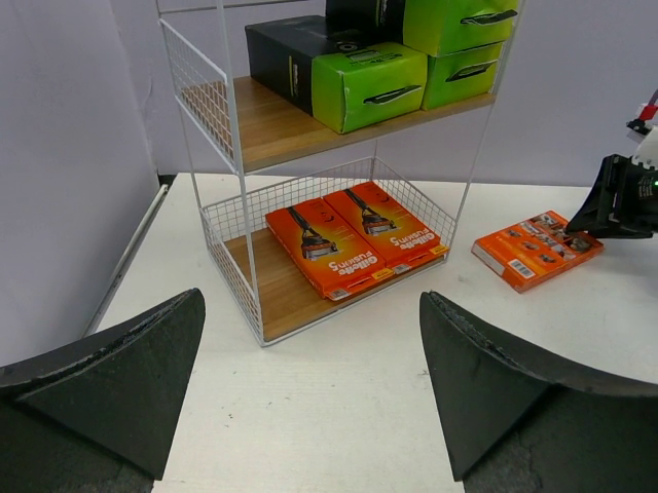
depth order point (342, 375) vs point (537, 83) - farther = point (537, 83)
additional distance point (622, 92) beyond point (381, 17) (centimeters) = 25
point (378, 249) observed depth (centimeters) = 56
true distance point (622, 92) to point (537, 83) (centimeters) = 14
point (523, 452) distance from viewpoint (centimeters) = 7
